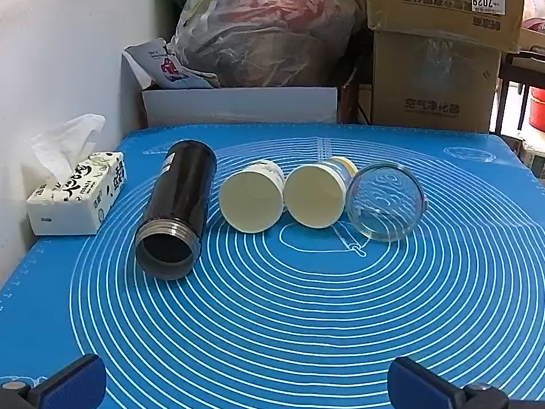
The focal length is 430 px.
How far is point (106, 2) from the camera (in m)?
0.615
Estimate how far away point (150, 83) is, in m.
0.806
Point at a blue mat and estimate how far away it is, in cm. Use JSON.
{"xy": [306, 331], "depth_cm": 35.5}
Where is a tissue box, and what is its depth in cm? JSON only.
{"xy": [76, 201], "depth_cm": 46.2}
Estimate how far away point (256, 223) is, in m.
0.462
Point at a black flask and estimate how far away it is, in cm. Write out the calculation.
Location: (175, 207)
Endpoints: (149, 199), (206, 221)
Size in the image = √((206 - 149)² + (221 - 199)²) = 61 px
Physical size ≈ 6.1 cm
Depth = focal length × physical size / size in the image = 430 × 6.1 / 61 = 43.0 cm
